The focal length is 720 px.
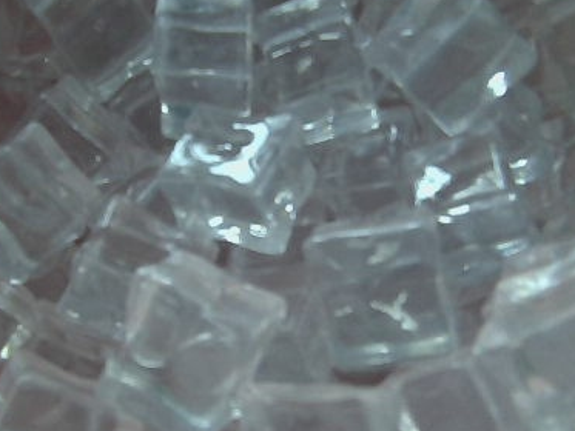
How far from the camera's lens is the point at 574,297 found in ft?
0.389

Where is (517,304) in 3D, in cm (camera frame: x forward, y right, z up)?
(12.8, 4.0, -1.6)

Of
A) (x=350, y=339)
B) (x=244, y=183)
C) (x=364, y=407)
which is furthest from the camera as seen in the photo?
(x=244, y=183)

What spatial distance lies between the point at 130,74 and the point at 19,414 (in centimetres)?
9.0

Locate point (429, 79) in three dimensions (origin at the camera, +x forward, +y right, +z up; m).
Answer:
(0.173, 0.033, 0.031)

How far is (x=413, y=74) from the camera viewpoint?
0.174 metres

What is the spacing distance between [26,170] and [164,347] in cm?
5.9

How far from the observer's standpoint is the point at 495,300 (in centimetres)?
13.3

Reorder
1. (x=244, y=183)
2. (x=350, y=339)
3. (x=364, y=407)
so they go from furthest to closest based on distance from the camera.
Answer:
(x=244, y=183)
(x=350, y=339)
(x=364, y=407)

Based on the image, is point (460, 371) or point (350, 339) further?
point (350, 339)

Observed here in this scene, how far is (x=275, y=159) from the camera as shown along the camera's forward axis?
167 millimetres

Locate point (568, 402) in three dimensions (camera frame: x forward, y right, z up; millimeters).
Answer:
(120, 46, -31)

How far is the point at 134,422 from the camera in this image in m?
0.131

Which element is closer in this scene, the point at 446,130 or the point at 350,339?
the point at 350,339

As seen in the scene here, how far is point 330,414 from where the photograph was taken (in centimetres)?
12.1

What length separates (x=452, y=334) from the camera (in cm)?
14.2

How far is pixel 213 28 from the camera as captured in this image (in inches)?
6.97

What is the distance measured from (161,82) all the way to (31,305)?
0.062 meters

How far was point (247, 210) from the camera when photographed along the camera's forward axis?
0.162 metres

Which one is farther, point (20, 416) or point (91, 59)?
point (91, 59)

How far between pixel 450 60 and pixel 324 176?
3.9 centimetres

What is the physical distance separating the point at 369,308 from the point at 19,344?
0.073 metres

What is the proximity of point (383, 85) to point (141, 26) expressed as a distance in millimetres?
62
